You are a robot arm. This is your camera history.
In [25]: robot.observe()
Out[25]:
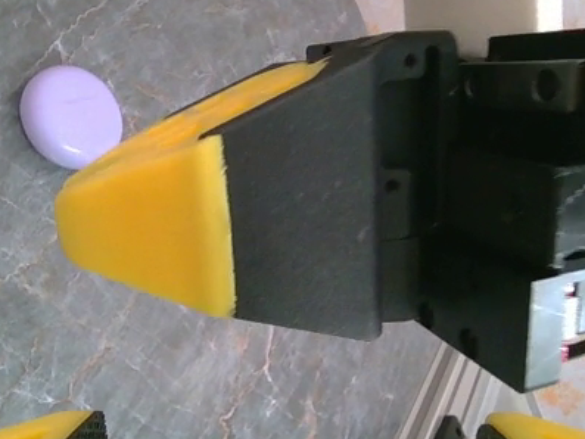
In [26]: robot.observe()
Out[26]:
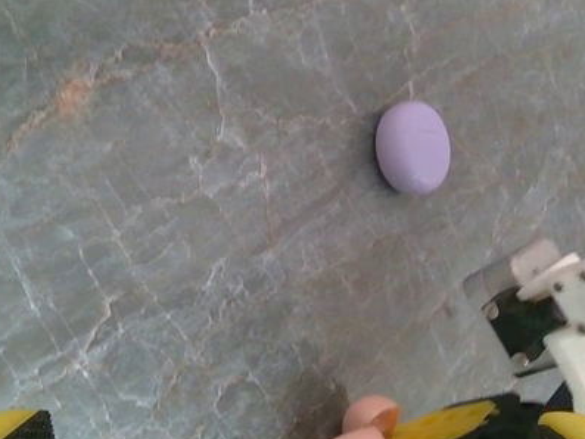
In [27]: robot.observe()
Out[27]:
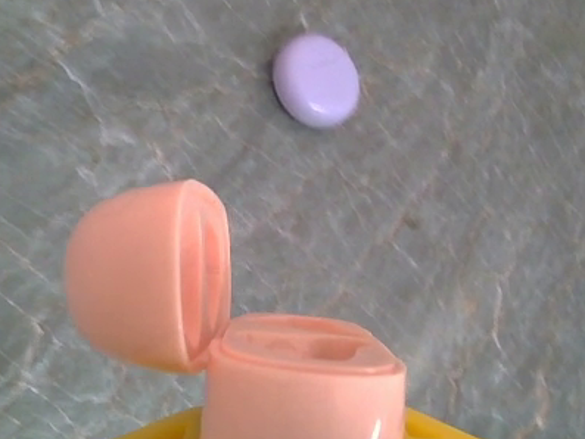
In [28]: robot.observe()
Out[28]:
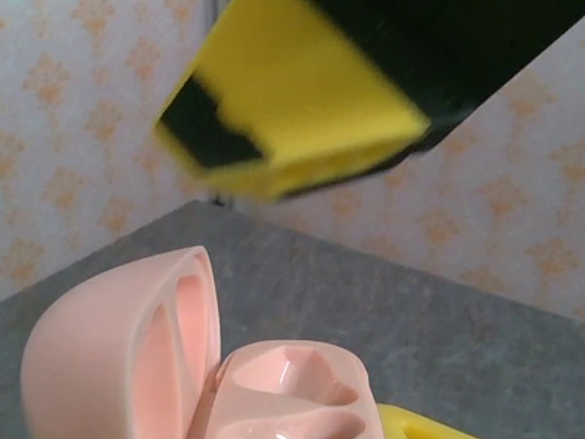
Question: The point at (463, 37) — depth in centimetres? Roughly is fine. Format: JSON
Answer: {"answer_cm": 14}

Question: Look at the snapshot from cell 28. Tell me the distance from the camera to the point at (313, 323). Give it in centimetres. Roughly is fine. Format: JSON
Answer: {"answer_cm": 62}

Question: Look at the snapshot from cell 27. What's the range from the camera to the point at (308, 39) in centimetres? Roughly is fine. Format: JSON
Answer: {"answer_cm": 30}

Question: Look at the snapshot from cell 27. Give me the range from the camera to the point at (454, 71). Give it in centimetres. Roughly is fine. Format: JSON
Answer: {"answer_cm": 39}

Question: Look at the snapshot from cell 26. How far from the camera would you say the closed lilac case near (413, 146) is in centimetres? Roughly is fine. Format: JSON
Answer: {"answer_cm": 29}

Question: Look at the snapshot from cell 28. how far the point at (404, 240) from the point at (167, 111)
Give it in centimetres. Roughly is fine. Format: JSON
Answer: {"answer_cm": 71}

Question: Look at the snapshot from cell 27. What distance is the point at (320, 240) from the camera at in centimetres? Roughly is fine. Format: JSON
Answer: {"answer_cm": 30}

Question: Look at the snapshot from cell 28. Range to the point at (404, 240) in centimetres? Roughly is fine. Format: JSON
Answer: {"answer_cm": 80}

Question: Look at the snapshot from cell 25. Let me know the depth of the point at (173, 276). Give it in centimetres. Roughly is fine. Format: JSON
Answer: {"answer_cm": 11}

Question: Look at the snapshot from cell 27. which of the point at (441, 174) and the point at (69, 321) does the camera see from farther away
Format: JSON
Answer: {"answer": "point at (441, 174)"}

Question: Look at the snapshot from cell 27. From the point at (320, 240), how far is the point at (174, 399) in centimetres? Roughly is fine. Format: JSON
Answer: {"answer_cm": 11}

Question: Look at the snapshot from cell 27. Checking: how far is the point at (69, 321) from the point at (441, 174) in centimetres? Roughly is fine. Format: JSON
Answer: {"answer_cm": 24}

